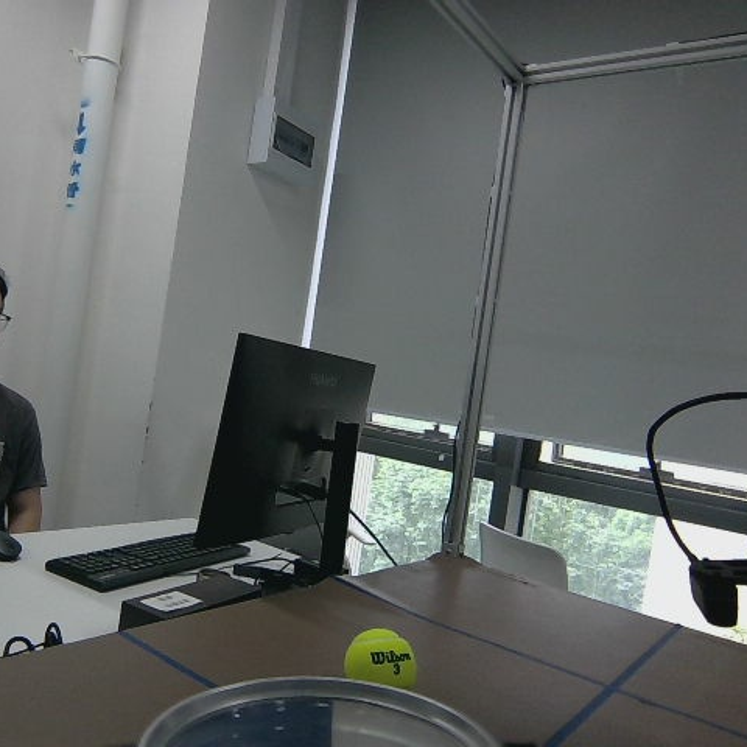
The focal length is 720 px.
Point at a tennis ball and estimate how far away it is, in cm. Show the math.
Pixel: (380, 657)
Edge pixels: (347, 650), (415, 661)
Apparent size = sqrt((415 - 347)^2 + (661 - 650)^2) = 69 px
Physical size ≈ 6.4 cm
Depth = focal length * physical size / apparent size = 720 * 6.4 / 69 = 66.8 cm
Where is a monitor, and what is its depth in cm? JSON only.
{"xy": [296, 400], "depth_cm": 117.2}
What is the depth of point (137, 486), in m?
2.341
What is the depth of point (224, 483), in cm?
103.6
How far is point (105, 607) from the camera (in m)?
1.106
